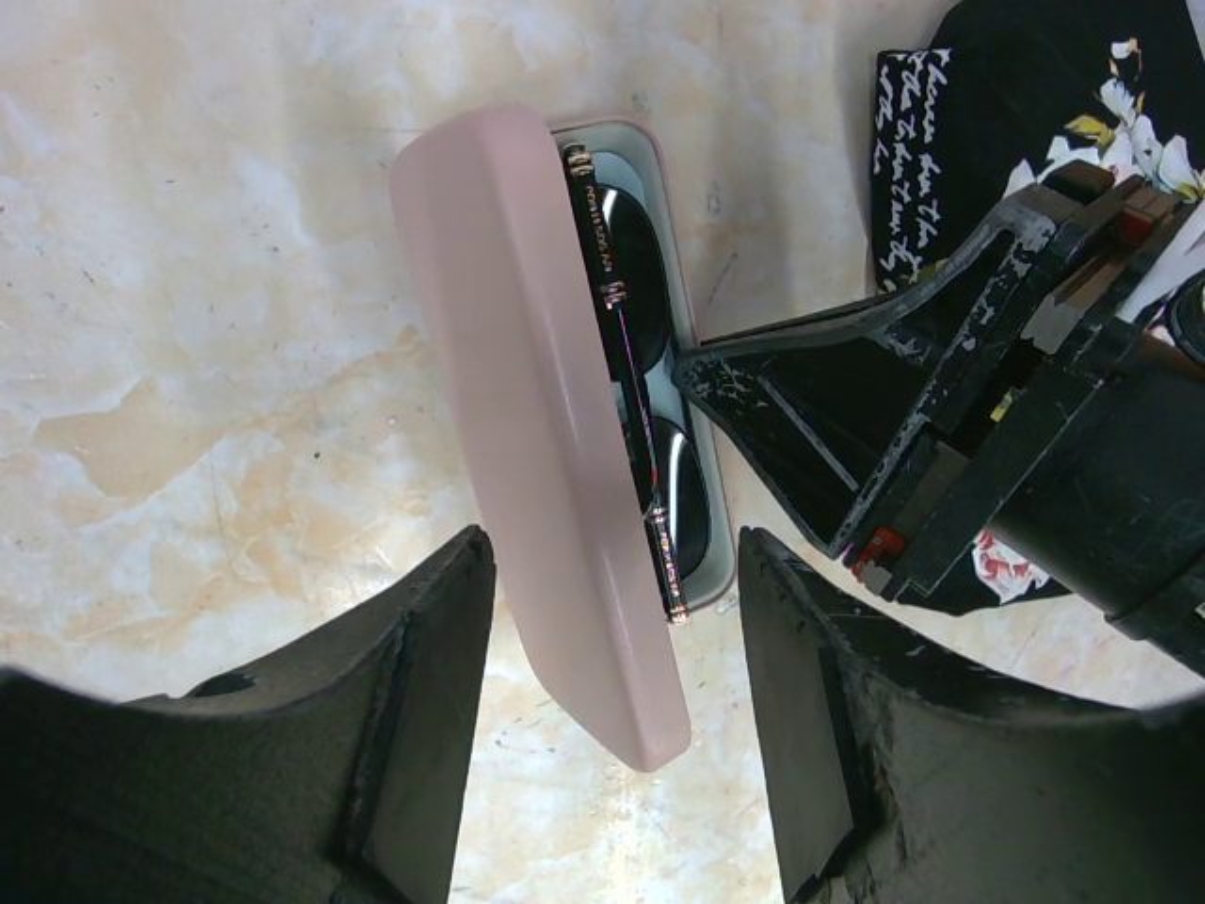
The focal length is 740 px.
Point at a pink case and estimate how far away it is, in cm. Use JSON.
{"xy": [482, 215], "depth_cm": 14.8}
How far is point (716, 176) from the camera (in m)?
0.243
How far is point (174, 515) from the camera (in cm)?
20.5
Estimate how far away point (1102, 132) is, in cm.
25.2
